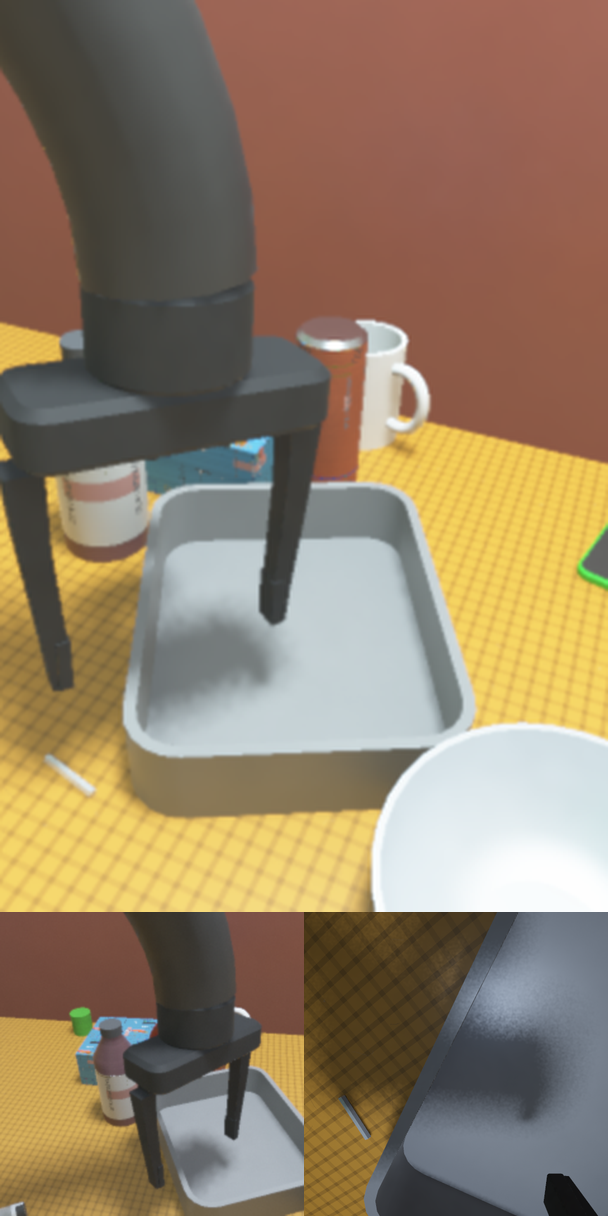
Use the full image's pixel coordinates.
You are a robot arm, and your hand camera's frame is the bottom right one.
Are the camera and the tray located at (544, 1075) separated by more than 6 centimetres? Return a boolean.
True

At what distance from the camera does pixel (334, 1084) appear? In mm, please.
163

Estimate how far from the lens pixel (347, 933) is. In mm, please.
131

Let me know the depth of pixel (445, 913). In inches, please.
4.8

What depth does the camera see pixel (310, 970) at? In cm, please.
14.0

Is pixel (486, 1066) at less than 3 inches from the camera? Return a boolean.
False

